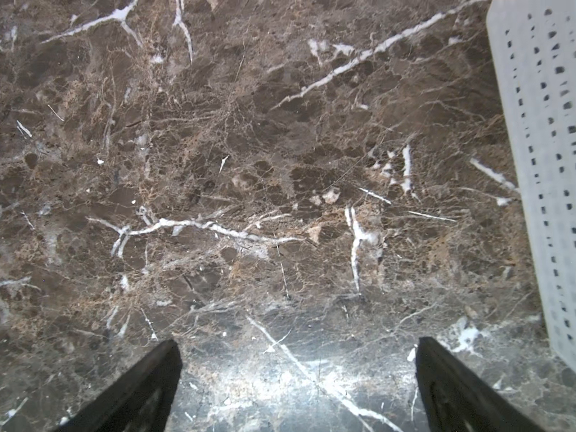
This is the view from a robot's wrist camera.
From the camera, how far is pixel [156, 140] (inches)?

It's roughly 10.0 in from the lens.

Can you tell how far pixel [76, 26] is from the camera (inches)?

That's 10.8 in.

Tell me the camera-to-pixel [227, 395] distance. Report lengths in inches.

Roughly 9.2 in.

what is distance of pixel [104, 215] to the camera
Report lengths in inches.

The camera is 10.3 in from pixel [104, 215].

